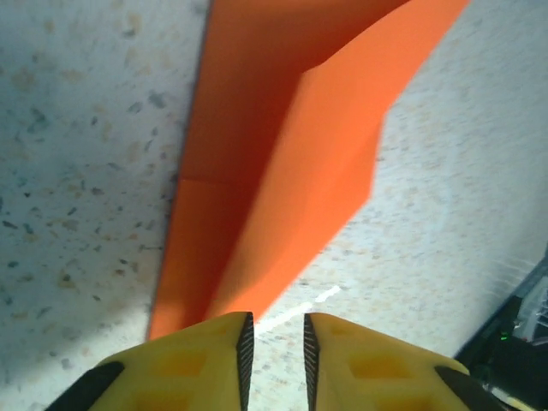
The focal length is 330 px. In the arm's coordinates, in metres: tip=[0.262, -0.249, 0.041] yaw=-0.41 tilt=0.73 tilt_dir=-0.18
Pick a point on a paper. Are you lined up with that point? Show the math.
Paper: pixel (282, 154)
Going straight down, the gripper lands at: (221, 283)
Gap right in the picture ≈ 0.026 m
Gap up in the picture ≈ 0.042 m
Picture right, in the arm's axes = (cos(yaw), sin(yaw)) = (cos(-0.41), sin(-0.41)) = (0.917, -0.399)
Picture up, in the arm's axes = (-sin(yaw), cos(yaw)) = (0.399, 0.917)
Move = gap right * picture right + gap up * picture up = 0.026 * (0.917, -0.399) + 0.042 * (0.399, 0.917) = (0.041, 0.028) m
Goal = tip + move = (0.262, -0.249) + (0.041, 0.028) = (0.303, -0.221) m
Length of the move = sqrt(0.041^2 + 0.028^2) = 0.050 m
Lined up (within 0.02 m)? 0.050 >= 0.02, so no
